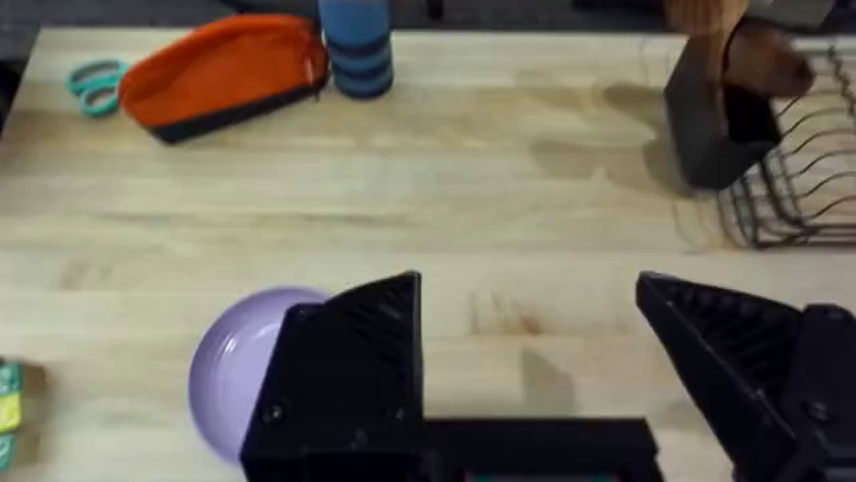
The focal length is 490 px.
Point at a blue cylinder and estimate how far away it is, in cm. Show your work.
Location: (357, 48)
Edges: (328, 50), (391, 47)
Span in the image = √((391 − 328)² + (50 − 47)²) = 63 px
Actual span ≈ 7.1 cm
Distance from the camera = focal length × actual span ÷ span in the image = 490 × 7.1 ÷ 63 = 55.2 cm
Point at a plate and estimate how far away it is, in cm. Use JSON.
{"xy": [240, 368], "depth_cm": 49.0}
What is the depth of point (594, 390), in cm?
48.5
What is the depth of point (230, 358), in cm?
49.3
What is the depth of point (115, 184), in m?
0.569
